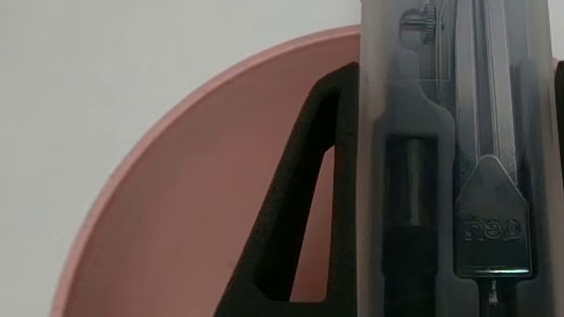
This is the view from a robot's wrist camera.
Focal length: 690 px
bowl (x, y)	133,284
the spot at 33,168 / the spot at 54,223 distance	0.025 m
